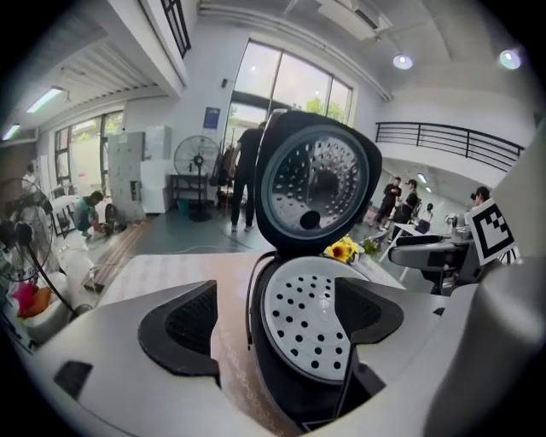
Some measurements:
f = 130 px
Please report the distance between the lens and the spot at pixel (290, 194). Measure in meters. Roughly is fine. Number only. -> 0.22
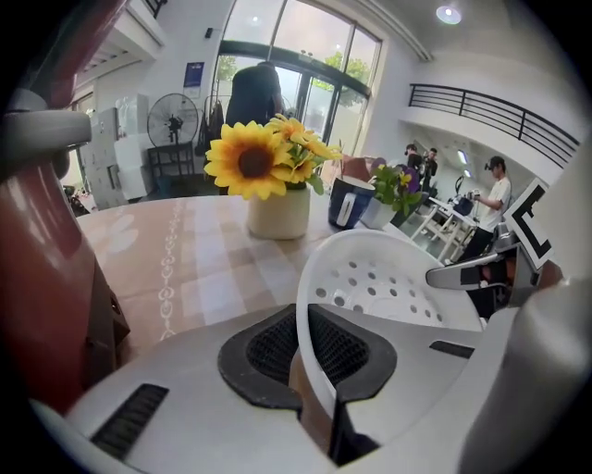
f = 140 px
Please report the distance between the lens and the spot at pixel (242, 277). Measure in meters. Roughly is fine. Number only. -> 0.15
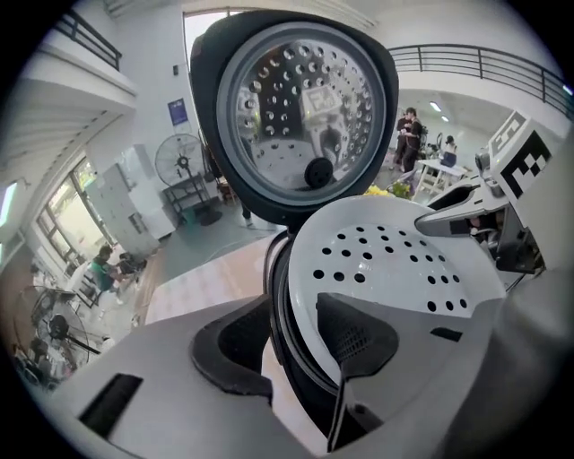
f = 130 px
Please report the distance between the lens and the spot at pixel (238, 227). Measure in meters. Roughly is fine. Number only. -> 1.89
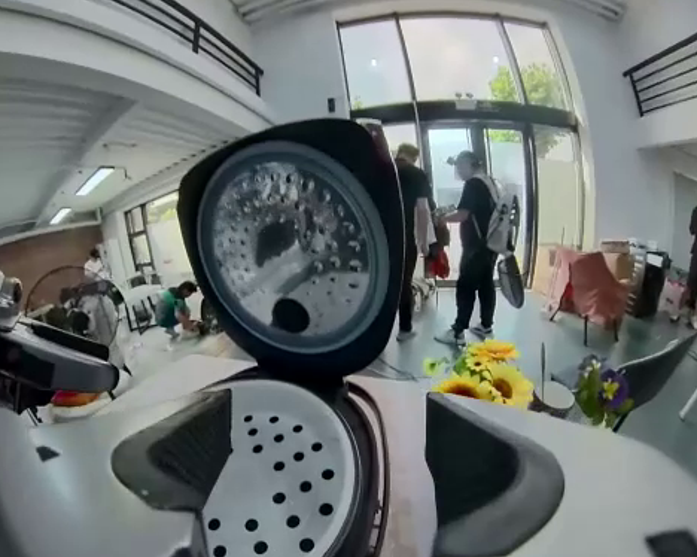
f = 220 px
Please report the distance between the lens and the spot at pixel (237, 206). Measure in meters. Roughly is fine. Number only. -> 0.22
